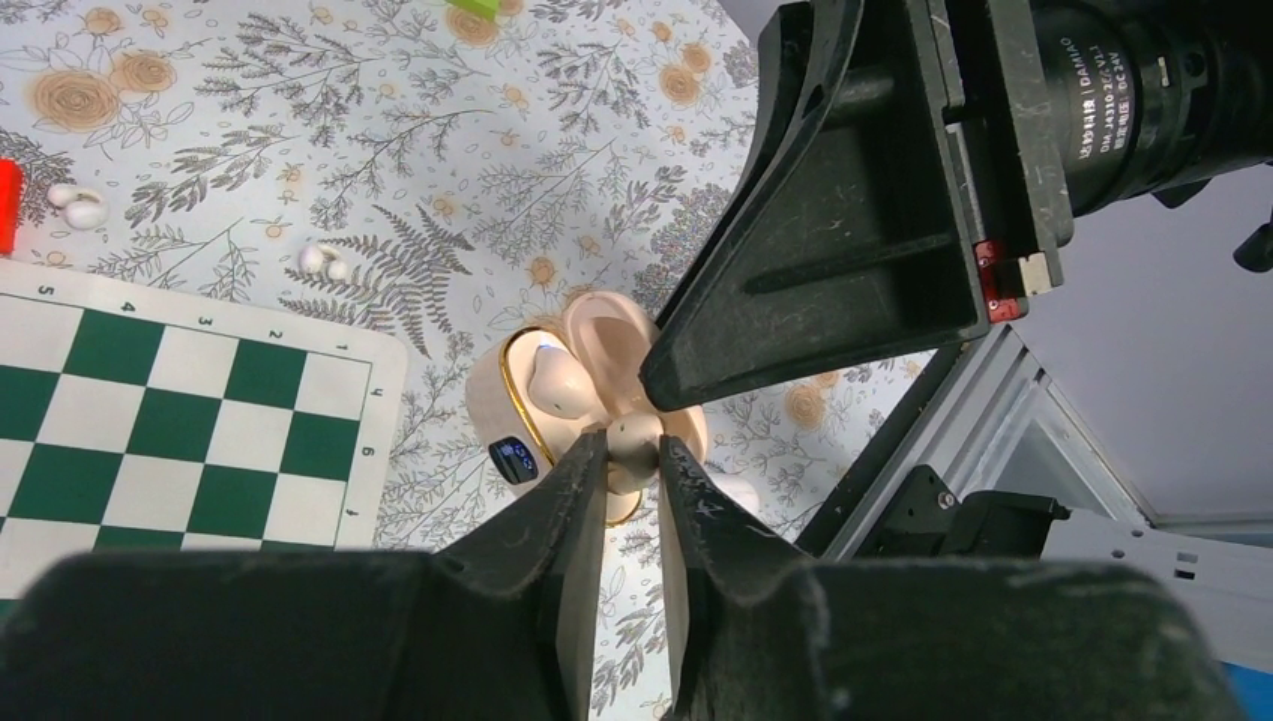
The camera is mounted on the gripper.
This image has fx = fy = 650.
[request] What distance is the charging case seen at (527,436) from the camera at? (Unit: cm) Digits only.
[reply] 14.9
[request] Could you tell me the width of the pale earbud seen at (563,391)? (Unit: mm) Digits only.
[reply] 17
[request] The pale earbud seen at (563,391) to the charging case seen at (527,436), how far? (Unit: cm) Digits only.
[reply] 1.3
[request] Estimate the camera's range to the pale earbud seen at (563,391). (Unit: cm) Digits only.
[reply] 15.1
